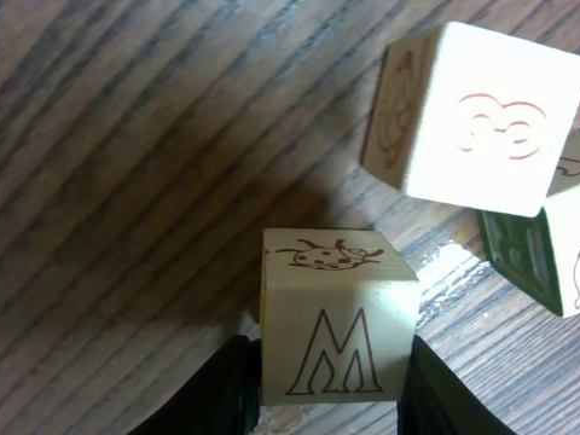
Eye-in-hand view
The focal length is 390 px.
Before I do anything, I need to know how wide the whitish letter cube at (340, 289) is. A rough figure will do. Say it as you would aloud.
three centimetres
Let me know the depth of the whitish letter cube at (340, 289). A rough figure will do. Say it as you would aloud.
eight centimetres
